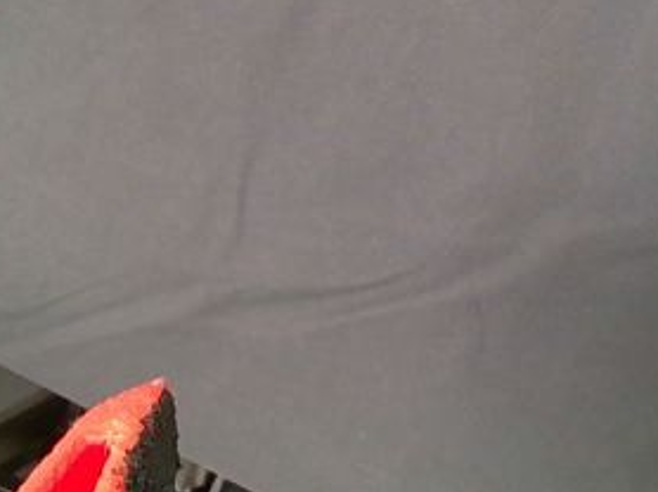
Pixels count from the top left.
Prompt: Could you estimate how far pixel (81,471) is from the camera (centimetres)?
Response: 8.3

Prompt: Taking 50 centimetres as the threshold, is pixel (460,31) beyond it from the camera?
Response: nope

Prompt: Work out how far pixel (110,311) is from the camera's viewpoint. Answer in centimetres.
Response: 29.4

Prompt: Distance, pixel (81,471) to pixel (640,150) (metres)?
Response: 0.192

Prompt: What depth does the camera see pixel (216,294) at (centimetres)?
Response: 28.3

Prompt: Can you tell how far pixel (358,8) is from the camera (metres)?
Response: 0.244

